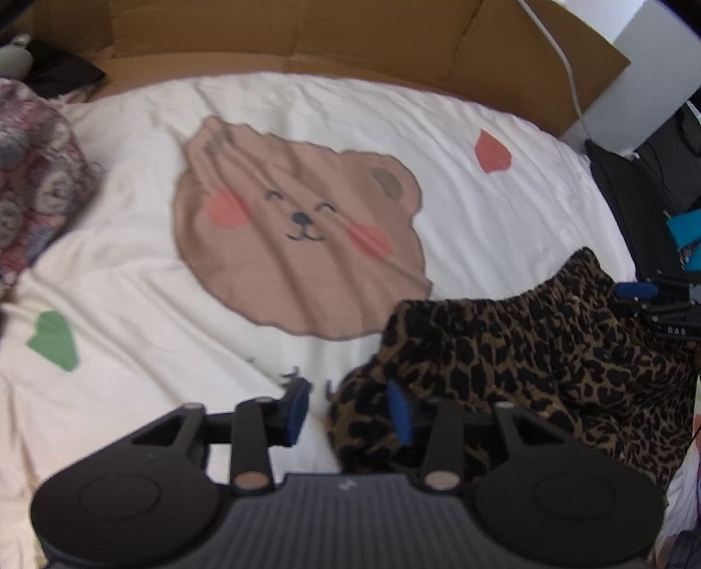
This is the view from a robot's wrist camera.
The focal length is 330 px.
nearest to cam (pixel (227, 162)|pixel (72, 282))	pixel (72, 282)
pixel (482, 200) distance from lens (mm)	283
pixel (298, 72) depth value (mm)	323
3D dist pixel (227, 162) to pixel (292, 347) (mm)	156
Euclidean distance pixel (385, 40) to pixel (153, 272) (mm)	388
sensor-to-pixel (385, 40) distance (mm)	308
